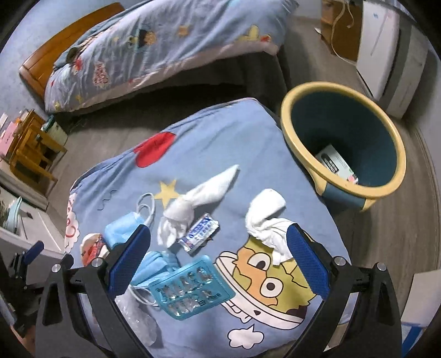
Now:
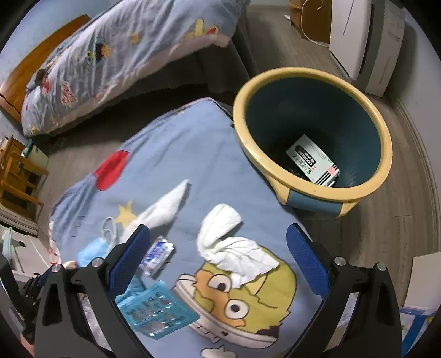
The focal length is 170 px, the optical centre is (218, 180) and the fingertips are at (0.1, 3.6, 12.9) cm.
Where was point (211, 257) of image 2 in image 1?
[258, 234]
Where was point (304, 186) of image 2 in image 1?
[337, 180]
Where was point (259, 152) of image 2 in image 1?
[304, 149]
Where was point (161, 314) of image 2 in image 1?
[198, 290]
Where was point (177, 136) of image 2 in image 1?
[228, 126]
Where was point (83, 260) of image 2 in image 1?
[113, 232]
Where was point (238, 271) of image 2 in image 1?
[279, 249]
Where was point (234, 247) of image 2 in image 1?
[279, 226]
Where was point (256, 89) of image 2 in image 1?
[299, 97]
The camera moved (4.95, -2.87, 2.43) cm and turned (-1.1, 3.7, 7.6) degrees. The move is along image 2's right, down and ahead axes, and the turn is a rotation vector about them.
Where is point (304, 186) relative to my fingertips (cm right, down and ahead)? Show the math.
Match in image 1: (337, 180)
Lens distortion: too large to triangulate
Depth by eye ≈ 16.1 cm
Right of the camera ≈ 9.0 cm
Down from the camera ≈ 0.6 cm
From the fingertips = (right, down, depth) − fingertips = (9.0, 0.6, 16.1) − (0.1, 3.6, 12.9) = (8.9, -3.0, 3.2) cm
Is that point where the fingertips would close? no
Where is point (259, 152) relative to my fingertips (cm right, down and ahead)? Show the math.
Match in image 1: (304, 149)
Lens distortion: too large to triangulate
Depth by eye ≈ 18.8 cm
Right of the camera ≈ 4.7 cm
Down from the camera ≈ -3.2 cm
From the fingertips = (right, down, depth) − fingertips = (4.7, -3.2, 18.8) − (0.1, 3.6, 12.9) = (4.6, -6.8, 5.9) cm
Is that point where the fingertips would close? no
